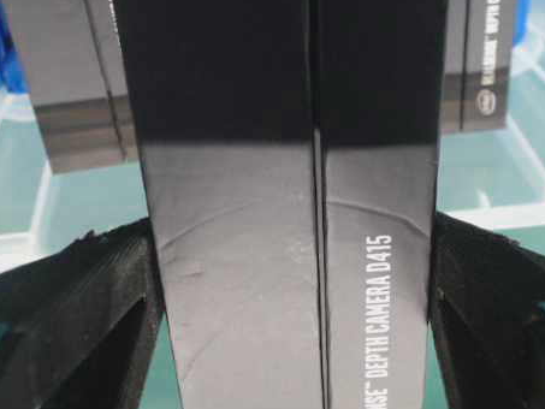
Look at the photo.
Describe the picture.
A black and grey depth camera box is held between two dark gripper fingers, with a similar box lying behind it on a pale greenish surface.

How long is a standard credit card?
A standard credit card is about 8.6 centimetres long.

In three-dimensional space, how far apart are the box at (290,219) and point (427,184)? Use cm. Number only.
2.6

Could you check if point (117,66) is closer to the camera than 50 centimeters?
yep

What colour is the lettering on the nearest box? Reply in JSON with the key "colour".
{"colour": "white"}

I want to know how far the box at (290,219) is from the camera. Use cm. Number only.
14.0

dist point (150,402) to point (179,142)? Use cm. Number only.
46.3

